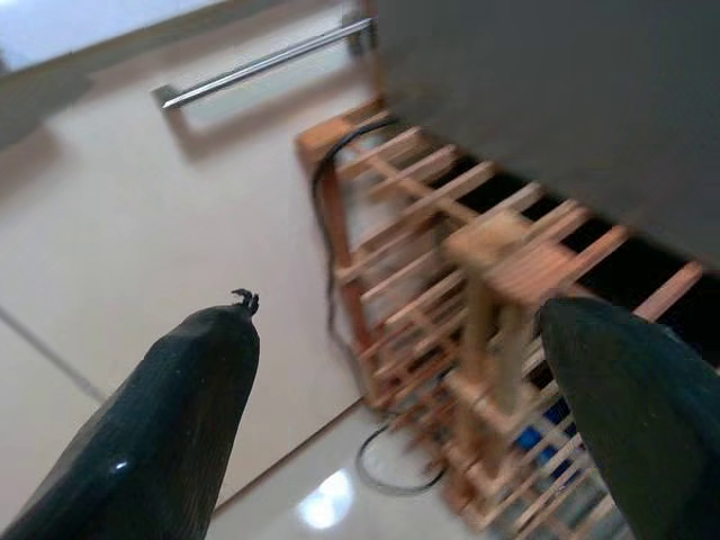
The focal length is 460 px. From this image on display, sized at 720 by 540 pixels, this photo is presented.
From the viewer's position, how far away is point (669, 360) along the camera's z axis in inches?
2.65

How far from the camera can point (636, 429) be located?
71mm

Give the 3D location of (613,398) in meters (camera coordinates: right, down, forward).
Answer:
(0.041, 0.021, 0.077)

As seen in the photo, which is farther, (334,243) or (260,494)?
(260,494)

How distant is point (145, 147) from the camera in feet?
1.162

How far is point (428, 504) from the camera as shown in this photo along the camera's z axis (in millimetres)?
785

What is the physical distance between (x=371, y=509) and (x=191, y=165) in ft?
2.163

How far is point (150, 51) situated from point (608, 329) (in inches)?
13.65

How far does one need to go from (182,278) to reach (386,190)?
0.698ft

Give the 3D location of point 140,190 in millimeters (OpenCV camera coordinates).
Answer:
(-183, -65, 371)

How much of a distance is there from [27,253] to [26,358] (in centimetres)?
10.7

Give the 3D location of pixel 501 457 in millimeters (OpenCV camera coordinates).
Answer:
(145, 199, 491)

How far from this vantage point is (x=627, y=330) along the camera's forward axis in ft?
0.246

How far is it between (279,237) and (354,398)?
427 mm

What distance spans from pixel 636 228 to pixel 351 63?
0.272m

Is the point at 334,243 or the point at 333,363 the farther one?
the point at 333,363

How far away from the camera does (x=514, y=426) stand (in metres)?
0.408

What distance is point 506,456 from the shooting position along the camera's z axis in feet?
1.771

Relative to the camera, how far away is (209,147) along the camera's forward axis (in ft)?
1.261

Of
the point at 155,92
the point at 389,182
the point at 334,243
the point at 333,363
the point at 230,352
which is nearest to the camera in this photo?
the point at 230,352

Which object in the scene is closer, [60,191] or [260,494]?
[60,191]

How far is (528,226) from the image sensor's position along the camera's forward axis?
314 mm

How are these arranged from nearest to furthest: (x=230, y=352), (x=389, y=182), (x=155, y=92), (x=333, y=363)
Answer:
(x=230, y=352), (x=155, y=92), (x=389, y=182), (x=333, y=363)
